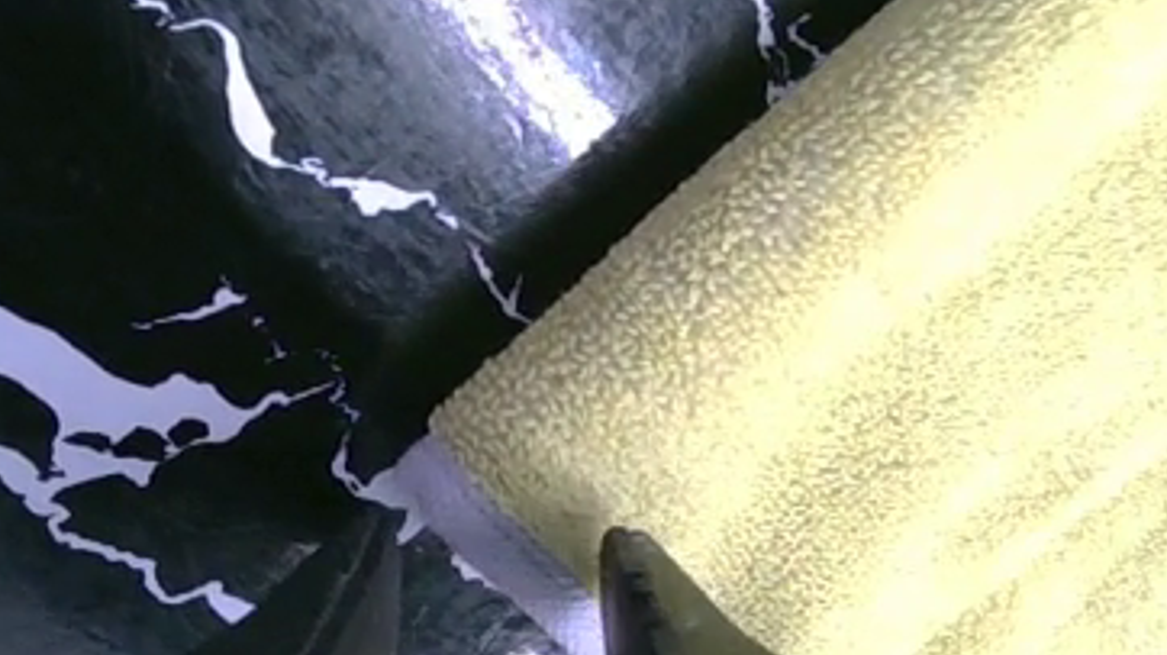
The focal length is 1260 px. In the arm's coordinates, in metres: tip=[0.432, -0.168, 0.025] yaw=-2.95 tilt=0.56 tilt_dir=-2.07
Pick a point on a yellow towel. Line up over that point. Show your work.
Yellow towel: pixel (1071, 382)
Spot straight below the gripper: (487, 543)
Offset right in the image ≈ 0.083 m
Offset up in the image ≈ 0.010 m
Image right, in the arm's axes = (cos(yaw), sin(yaw)) = (cos(-2.95), sin(-2.95)) = (-0.982, -0.190)
Image up, in the arm's axes = (-sin(yaw), cos(yaw)) = (0.190, -0.982)
Move = offset right × image right + offset up × image up = 0.083 × (-0.982, -0.190) + 0.010 × (0.190, -0.982) = (-0.080, -0.026) m
Target = tip + move = (0.432, -0.168) + (-0.080, -0.026) = (0.352, -0.194) m
Length of the move = √((-0.080)² + (-0.026)²) = 0.084 m
Lined up already (within 0.02 m)? 0.084 ≥ 0.02, so no
